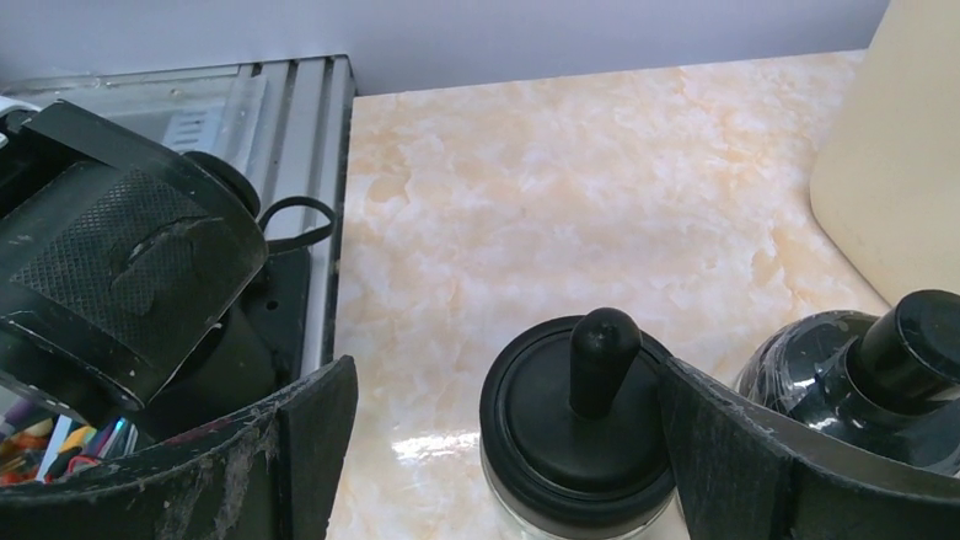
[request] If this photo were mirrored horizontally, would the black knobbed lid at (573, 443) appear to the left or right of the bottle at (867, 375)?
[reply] Right.
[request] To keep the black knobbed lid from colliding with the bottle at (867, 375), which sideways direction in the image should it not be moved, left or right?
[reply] Right.
